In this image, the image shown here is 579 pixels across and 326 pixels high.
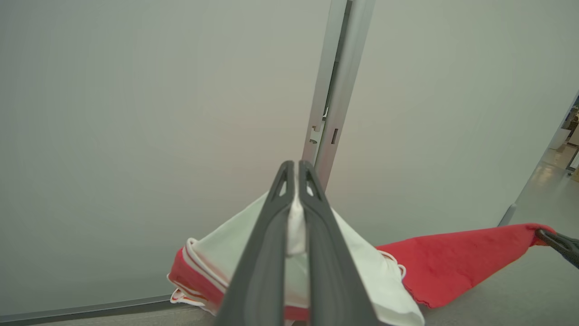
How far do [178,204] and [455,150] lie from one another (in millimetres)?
703

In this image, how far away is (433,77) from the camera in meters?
0.485

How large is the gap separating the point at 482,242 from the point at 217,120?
411mm

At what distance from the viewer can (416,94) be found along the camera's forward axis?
491mm

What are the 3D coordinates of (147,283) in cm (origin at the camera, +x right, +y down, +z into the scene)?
(-31.2, 28.0, 46.0)

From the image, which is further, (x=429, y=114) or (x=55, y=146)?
(x=429, y=114)

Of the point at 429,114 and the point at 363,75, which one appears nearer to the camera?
the point at 363,75

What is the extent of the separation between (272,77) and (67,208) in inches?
16.60

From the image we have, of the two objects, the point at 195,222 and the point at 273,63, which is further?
the point at 195,222

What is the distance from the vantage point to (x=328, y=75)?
415mm

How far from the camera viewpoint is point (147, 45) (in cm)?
31.1

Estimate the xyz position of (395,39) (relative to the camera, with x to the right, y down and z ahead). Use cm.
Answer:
(20.4, -22.6, 42.5)

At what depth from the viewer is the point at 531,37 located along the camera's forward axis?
522 millimetres

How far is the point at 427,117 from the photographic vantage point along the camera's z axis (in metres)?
0.525

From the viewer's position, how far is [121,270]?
429 mm

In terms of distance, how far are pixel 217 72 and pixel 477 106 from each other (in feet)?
2.101

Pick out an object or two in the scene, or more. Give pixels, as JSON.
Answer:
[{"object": "red-and-white cloth garment", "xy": [452, 267]}]

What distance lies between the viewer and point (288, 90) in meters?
0.401
